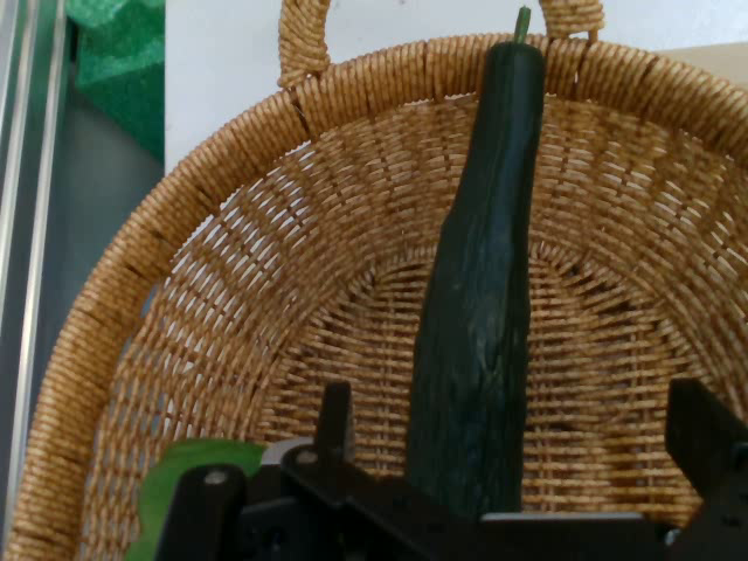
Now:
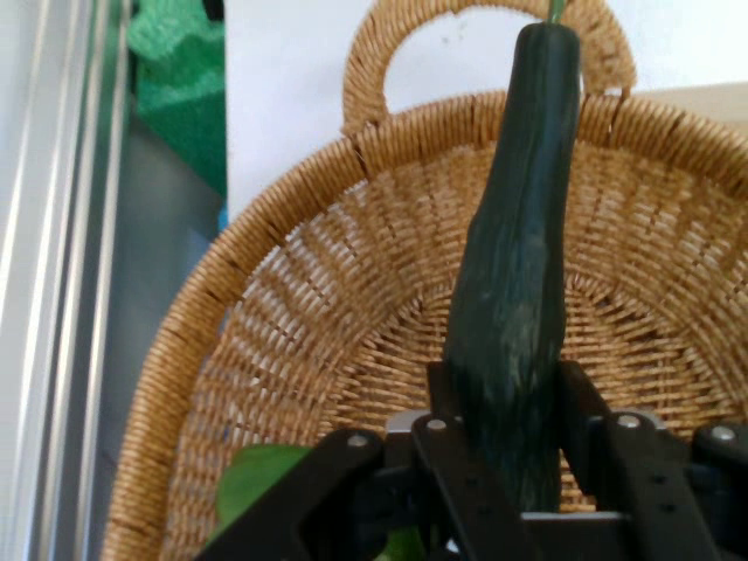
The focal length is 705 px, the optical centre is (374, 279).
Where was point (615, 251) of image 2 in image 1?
[583, 216]
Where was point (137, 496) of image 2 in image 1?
[43, 500]
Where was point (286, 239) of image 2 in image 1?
[221, 207]
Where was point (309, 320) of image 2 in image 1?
[250, 298]
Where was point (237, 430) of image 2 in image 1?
[168, 421]
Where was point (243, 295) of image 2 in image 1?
[172, 270]
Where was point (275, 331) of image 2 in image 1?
[211, 310]
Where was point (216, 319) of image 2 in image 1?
[139, 298]
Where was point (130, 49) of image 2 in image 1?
[69, 17]
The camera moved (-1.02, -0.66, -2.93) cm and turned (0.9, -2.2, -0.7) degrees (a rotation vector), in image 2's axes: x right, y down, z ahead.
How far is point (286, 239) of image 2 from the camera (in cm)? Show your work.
In image 1: (221, 207)
Lens distortion: small
Corrected for the turn = (221, 207) rotated by (-0.9, 2.2, 0.7) degrees = (250, 217)
Shift in x = 250 − 286 = -36 px
Pixels from centre = 250 − 374 = -124 px
Depth = (focal length × move right − pixels from centre × move ahead) / shift = (705 × (-1.02) − (-124) × (-2.93)) / (-36) = (-719.1 − 363.32) / (-36) = -1082.42 / (-36) = 30.1 cm
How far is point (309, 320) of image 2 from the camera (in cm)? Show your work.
In image 1: (250, 298)
Lens distortion: small
Corrected for the turn = (250, 298) rotated by (-0.9, 2.2, 0.7) degrees = (277, 308)
Shift in x = 277 − 309 = -32 px
Pixels from centre = 277 − 374 = -97 px
Depth = (focal length × move right − pixels from centre × move ahead) / shift = (705 × (-1.02) − (-97) × (-2.93)) / (-32) = (-719.1 − 284.21) / (-32) = -1003.31 / (-32) = 31.4 cm
